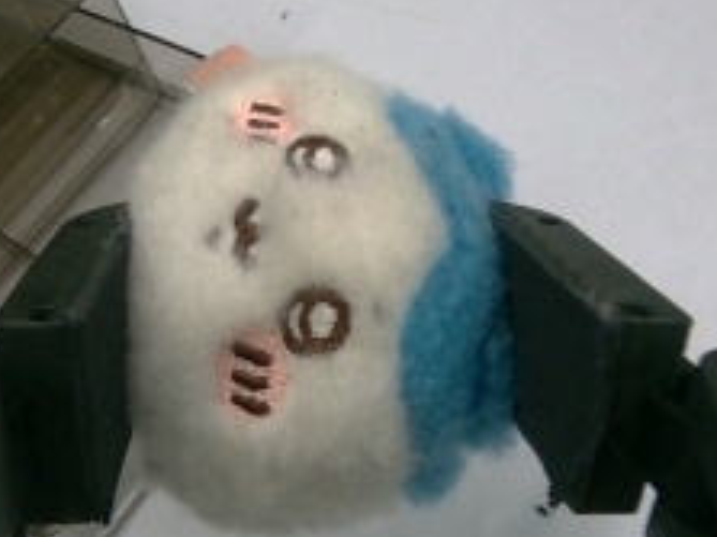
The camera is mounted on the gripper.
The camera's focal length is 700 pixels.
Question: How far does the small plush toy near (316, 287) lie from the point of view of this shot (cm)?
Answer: 7.9 centimeters

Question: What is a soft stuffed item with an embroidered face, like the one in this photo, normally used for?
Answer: It is normally used for play, cuddling or decoration.

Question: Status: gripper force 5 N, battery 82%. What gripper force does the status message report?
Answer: 5 N

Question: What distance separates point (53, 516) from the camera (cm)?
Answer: 7.5 centimeters

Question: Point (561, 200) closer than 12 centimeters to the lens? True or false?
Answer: False

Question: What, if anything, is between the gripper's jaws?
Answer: The gripper's jaws are on either side of a fluffy white and blue stuffed character.

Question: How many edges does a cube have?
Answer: 12 edges

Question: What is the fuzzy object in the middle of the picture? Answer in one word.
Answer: Plushie

